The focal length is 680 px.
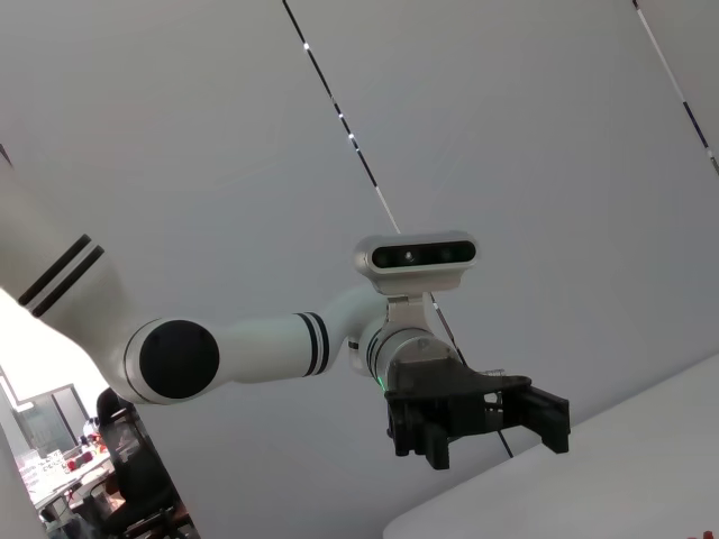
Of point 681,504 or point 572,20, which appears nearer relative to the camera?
point 681,504

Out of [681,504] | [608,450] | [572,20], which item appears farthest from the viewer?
[572,20]

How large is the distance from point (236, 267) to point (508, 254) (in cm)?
35.4

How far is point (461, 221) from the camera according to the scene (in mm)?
882

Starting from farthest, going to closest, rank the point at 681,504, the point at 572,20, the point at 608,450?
the point at 572,20
the point at 608,450
the point at 681,504

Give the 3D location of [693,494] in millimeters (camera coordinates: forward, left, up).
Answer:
(579, -275, -189)

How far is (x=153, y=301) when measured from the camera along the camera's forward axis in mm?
889

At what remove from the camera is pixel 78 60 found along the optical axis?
876mm

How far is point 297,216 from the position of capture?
0.88 meters

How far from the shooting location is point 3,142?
0.88m

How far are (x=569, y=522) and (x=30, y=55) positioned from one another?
32.84 inches

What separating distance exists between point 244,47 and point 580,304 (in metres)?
0.54

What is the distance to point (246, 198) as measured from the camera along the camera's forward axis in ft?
2.90

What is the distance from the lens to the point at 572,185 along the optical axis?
2.879 ft

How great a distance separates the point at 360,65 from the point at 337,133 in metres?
0.09

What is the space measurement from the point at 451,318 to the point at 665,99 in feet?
1.27

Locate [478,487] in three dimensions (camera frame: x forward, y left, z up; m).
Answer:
(0.822, -0.133, -0.261)

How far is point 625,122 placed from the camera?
873mm

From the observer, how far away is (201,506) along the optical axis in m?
0.90

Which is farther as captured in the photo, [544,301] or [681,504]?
[544,301]

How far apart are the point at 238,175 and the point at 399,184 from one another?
0.21 metres

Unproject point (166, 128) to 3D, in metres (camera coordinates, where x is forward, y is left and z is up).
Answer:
(0.879, 0.257, 0.183)

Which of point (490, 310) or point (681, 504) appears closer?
point (681, 504)
